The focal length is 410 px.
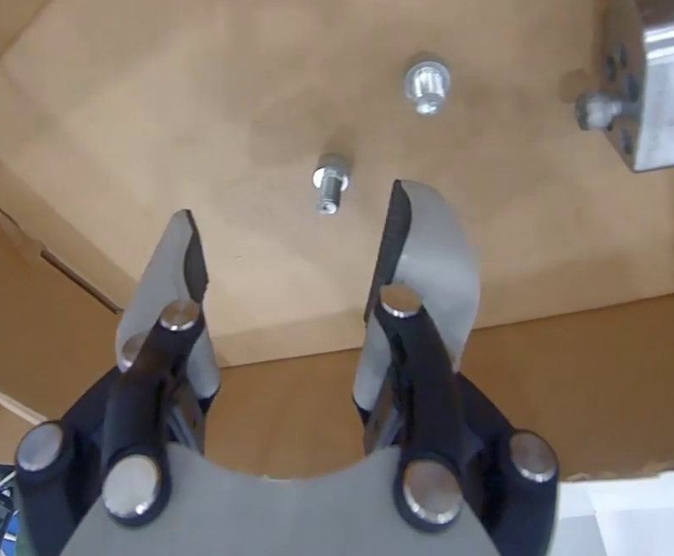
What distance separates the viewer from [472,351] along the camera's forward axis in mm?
194

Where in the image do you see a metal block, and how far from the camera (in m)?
[650,64], 0.088 m

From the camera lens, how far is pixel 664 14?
8.4 centimetres

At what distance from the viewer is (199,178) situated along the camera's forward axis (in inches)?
5.87

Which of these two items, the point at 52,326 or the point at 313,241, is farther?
the point at 52,326

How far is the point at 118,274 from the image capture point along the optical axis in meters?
0.201

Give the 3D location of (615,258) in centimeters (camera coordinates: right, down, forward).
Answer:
(10.0, -0.8, 15.9)

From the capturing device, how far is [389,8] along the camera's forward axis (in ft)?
0.332

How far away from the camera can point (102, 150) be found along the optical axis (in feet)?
0.469

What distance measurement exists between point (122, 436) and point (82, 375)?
169 mm

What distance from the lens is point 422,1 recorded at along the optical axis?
10.0 centimetres

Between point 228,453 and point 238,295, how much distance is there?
88 millimetres

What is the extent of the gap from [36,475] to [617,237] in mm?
178

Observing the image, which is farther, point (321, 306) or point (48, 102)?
point (321, 306)

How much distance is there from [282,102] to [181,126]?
0.127ft

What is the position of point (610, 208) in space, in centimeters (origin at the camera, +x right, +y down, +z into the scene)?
(9.0, -2.4, 14.4)

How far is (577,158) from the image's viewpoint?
0.428 ft

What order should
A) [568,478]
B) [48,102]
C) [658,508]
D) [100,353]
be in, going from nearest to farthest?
[48,102], [568,478], [100,353], [658,508]
